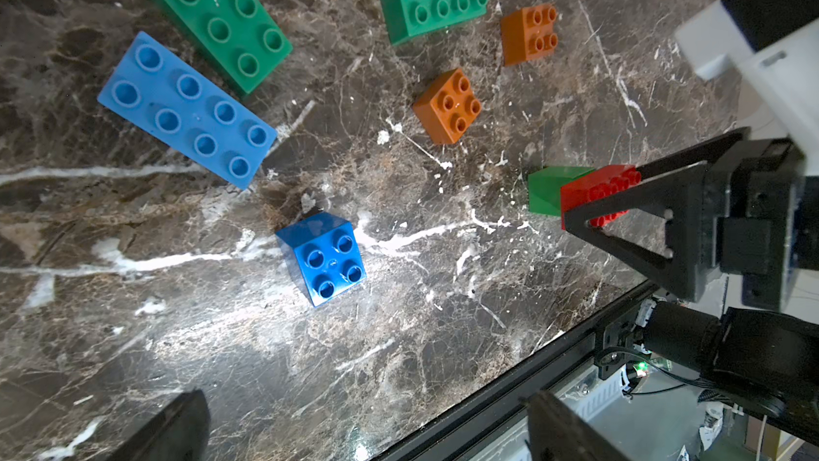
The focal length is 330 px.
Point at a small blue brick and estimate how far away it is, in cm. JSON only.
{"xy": [155, 93], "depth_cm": 13.4}
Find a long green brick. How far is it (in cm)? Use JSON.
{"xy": [545, 182], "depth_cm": 27.1}
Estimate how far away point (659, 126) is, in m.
0.379
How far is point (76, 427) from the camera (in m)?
0.157
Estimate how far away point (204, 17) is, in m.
0.138
